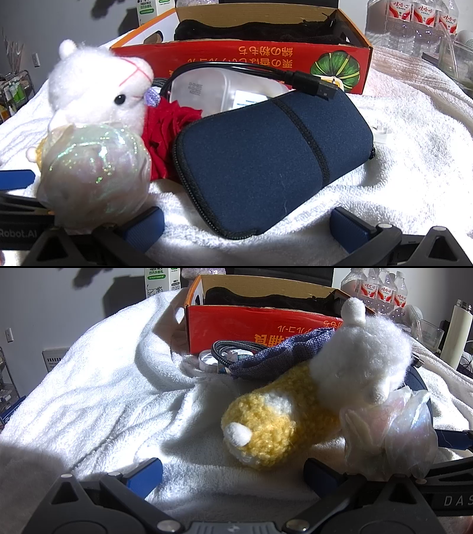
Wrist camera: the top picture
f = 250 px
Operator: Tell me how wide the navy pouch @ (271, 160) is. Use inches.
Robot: 2.5
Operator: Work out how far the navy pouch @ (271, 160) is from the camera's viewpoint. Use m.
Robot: 0.130
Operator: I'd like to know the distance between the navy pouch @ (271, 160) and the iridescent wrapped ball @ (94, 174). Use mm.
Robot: 85
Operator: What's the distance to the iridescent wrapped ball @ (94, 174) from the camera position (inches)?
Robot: 3.3
